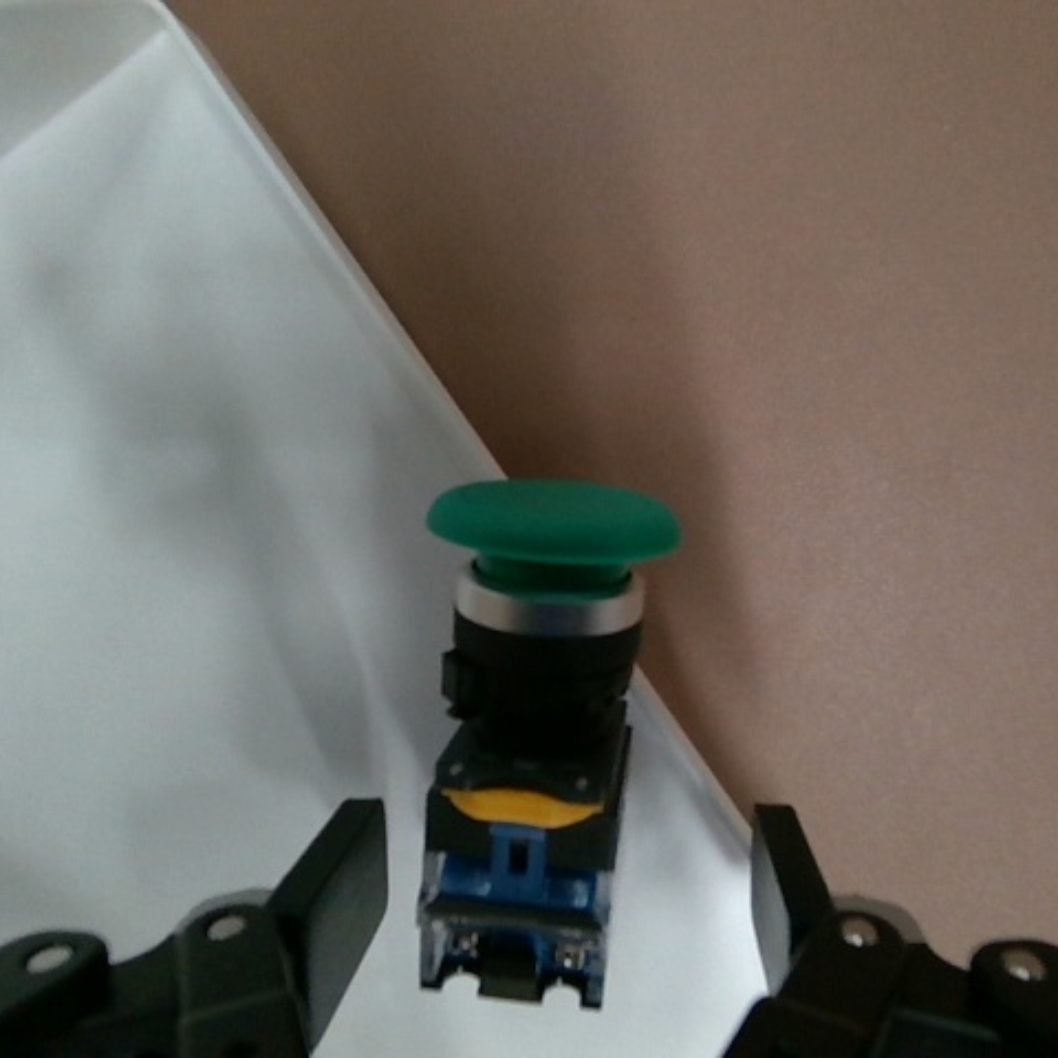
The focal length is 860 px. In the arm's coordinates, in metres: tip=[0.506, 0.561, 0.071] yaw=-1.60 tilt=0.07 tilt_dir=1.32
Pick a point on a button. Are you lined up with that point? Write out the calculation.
Button: pixel (554, 660)
Spot straight below the gripper: (575, 842)
Offset right in the image ~ 0.002 m
Offset up in the image ~ 0.044 m
Image right, in the arm's axes = (cos(yaw), sin(yaw)) = (cos(-1.60), sin(-1.60)) = (-0.029, -1.000)
Image up, in the arm's axes = (-sin(yaw), cos(yaw)) = (1.000, -0.029)
Move = offset right * image right + offset up * image up = 0.002 * (-0.029, -1.000) + 0.044 * (1.000, -0.029) = (0.044, -0.003) m
Target = tip + move = (0.506, 0.561) + (0.044, -0.003) = (0.550, 0.558) m
Length of the move = sqrt(0.044**2 + (-0.003)**2) = 0.044 m
Lined up (within 0.02 m)? 0.044 >= 0.02, so no
